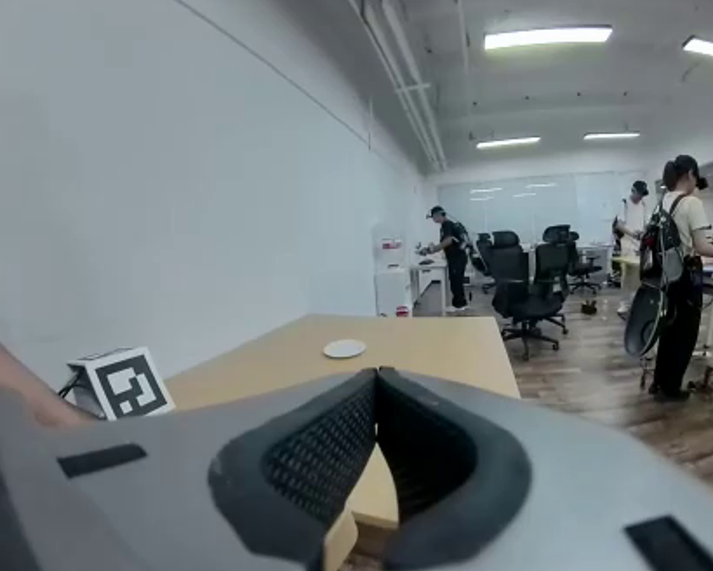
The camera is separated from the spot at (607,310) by 2.47 metres.
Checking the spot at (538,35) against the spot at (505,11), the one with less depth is the spot at (538,35).
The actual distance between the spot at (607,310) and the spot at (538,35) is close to 3.15 metres.
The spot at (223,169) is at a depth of 0.91 metres.
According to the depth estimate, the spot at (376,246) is 2.38 metres from the camera.
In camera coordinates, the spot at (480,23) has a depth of 1.76 metres.
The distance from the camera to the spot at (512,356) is 2.09 metres.
